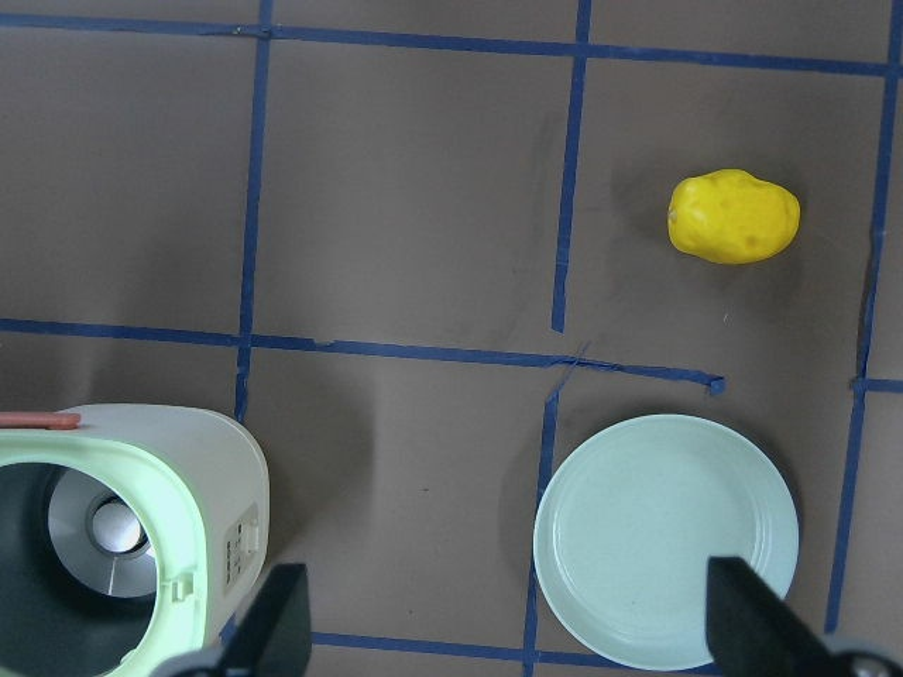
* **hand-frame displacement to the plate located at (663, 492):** Right: 15.0 centimetres, down: 9.4 centimetres and forward: 34.1 centimetres.
